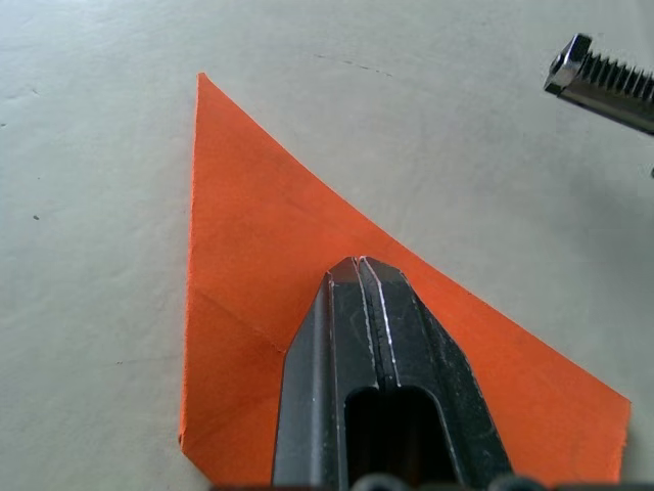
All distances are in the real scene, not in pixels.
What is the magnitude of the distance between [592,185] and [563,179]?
1.1cm

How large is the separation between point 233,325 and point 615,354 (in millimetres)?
102

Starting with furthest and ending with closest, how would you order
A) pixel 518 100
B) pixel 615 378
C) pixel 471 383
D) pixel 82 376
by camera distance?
pixel 518 100
pixel 615 378
pixel 82 376
pixel 471 383

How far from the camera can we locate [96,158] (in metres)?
0.112

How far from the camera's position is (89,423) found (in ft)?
0.259

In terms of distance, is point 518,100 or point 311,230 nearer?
point 311,230

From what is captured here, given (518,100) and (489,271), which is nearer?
(489,271)

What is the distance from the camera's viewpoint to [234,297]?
0.306ft

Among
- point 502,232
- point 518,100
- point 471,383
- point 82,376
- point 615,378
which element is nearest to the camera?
point 471,383

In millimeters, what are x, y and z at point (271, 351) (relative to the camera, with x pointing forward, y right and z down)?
(89, -12, 24)

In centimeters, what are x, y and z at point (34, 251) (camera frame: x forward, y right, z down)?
(9.5, -6.9, 0.2)

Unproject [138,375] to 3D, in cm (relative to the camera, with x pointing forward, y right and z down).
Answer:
(8.4, -4.0, 2.8)

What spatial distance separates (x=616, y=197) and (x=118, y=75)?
0.177 metres

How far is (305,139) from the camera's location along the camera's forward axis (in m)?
0.129

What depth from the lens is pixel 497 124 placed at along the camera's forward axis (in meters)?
0.155

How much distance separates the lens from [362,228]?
11.3 cm

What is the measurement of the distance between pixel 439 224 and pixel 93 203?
0.096 meters

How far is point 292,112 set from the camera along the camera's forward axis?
0.136 meters

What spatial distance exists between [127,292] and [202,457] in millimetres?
40

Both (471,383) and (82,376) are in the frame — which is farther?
(82,376)

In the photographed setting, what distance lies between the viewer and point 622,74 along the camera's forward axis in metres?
0.114

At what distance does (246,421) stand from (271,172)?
6.6 centimetres

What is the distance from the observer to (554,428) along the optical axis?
9.1 cm
